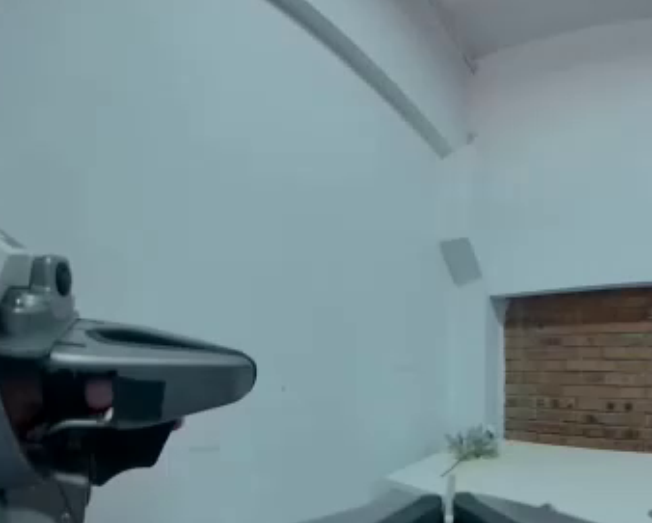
From where the picture was taken, point (x=425, y=255) is about 117.6 cm away.
Point (x=201, y=467) and point (x=425, y=255) are 103.7 cm apart.
Point (x=342, y=487) has a depth from the camera of 65.8 cm.
The camera depth at point (x=201, y=467) is 50.0 cm.
The depth of point (x=527, y=101) is 137.9 cm.
Between point (x=342, y=487) and point (x=527, y=101), the distance is 202.0 cm.
